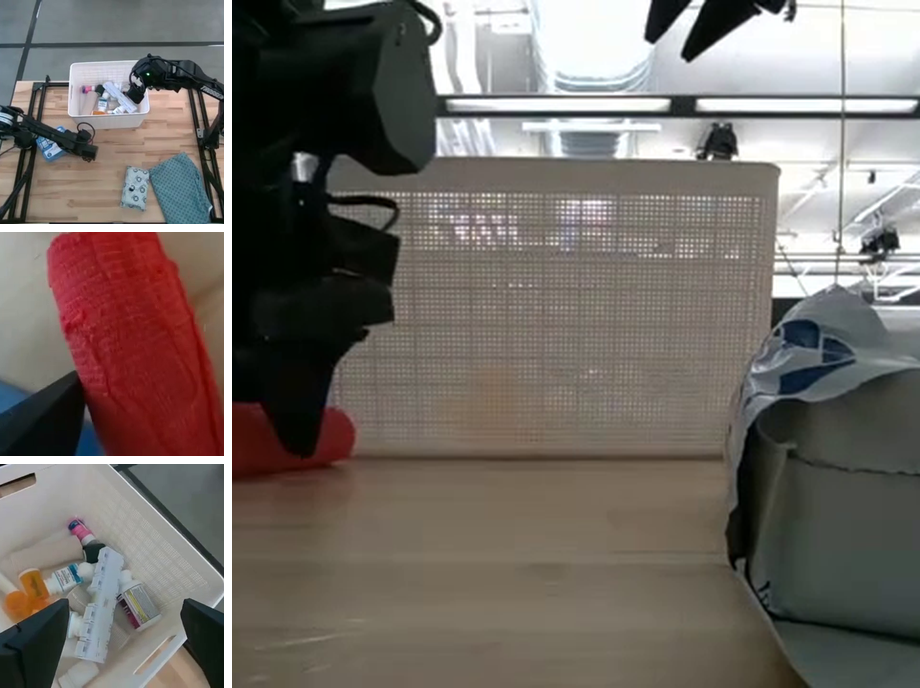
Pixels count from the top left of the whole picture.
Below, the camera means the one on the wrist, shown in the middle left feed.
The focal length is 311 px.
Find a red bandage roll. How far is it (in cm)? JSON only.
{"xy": [133, 347], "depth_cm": 8.8}
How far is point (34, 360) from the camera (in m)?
0.14
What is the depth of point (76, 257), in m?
0.09
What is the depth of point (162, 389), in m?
0.09
